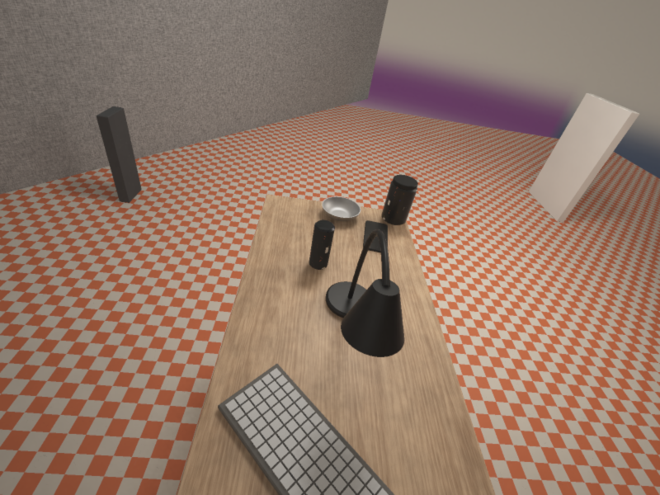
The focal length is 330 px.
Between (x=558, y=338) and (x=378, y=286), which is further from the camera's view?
(x=558, y=338)

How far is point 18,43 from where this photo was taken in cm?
186.4

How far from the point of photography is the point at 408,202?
1.094m

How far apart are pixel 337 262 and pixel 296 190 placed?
186.8cm

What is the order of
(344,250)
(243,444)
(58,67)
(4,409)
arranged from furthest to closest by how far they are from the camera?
(58,67) > (4,409) > (344,250) > (243,444)

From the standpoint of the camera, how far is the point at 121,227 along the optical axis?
6.679 feet

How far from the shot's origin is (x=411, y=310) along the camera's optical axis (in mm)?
846

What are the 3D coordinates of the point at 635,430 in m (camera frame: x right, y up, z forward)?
(1.370, -0.819, 1.492)

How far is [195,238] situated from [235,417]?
1671mm

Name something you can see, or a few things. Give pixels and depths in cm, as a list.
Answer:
- can (321,244): 85.4 cm
- jar (399,200): 108.5 cm
- bowl (341,208): 117.2 cm

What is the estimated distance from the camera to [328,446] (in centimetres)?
55.3

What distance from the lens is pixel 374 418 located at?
616mm

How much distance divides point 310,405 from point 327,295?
0.275m

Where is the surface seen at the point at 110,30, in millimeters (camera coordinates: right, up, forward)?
(-1441, 1419, 2182)

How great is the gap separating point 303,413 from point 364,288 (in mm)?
354

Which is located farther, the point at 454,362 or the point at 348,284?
the point at 454,362

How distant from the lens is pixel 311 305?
80.8cm

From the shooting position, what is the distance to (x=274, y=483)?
0.503 metres
